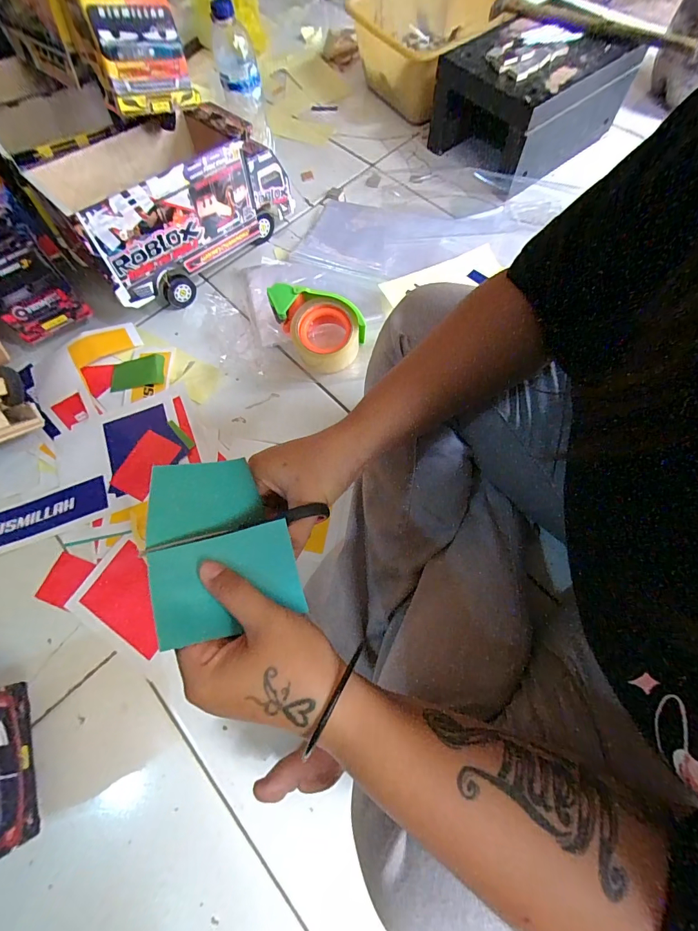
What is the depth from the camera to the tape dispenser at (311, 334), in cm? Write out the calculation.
Edge pixels: (276, 320), (365, 321)
True size across the line of sight ≈ 13.1 cm
Size in pixels = √((365 - 276)² + (321 - 320)²) = 89 px
Focal length ≈ 380 px
Depth = focal length · true size / size in pixels = 380 · 13.1 / 89 = 55.9 cm
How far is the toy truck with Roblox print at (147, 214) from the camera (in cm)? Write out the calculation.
Edge pixels: (76, 245), (239, 121)
True size across the line of sight ≈ 31.2 cm
Size in pixels = √((239 - 76)² + (245 - 121)²) = 205 px
Depth = focal length · true size / size in pixels = 380 · 31.2 / 205 = 57.8 cm
